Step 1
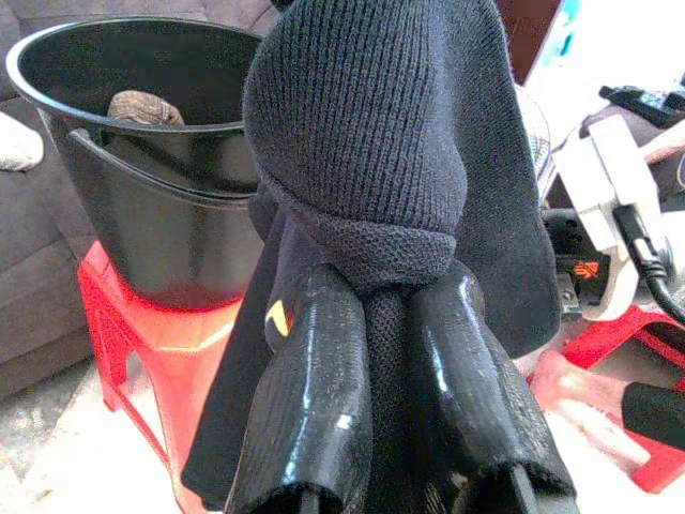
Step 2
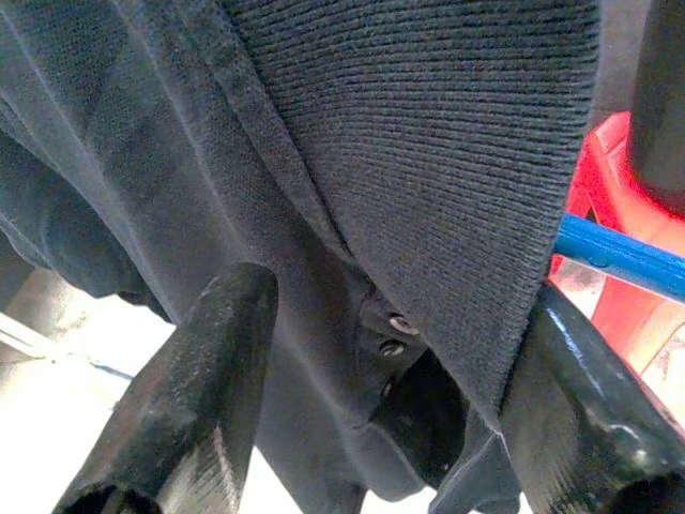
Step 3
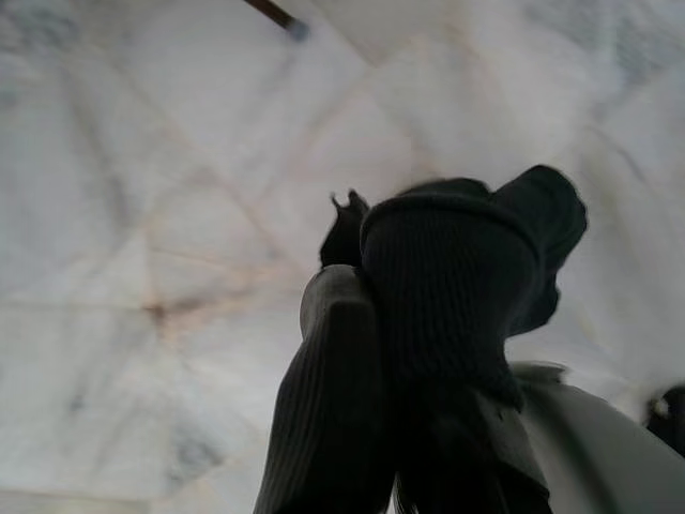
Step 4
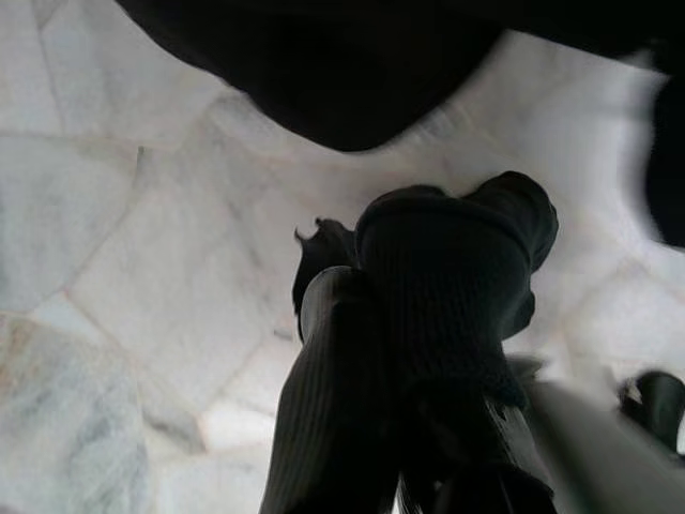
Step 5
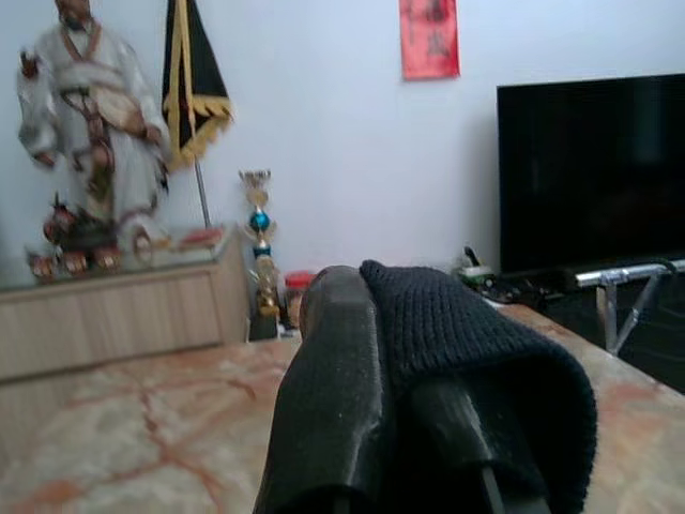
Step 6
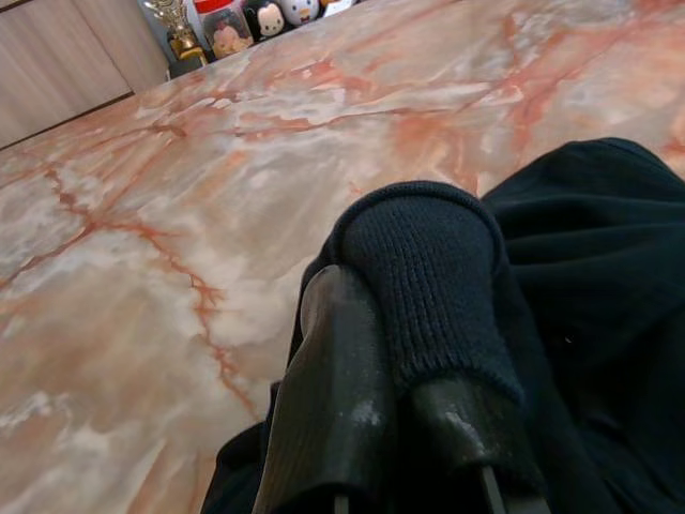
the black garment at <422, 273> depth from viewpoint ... 7 cm
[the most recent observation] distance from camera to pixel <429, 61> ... 45 cm
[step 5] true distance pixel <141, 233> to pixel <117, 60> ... 49 cm
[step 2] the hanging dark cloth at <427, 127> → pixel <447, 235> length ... 2 cm
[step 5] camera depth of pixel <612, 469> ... 43 cm
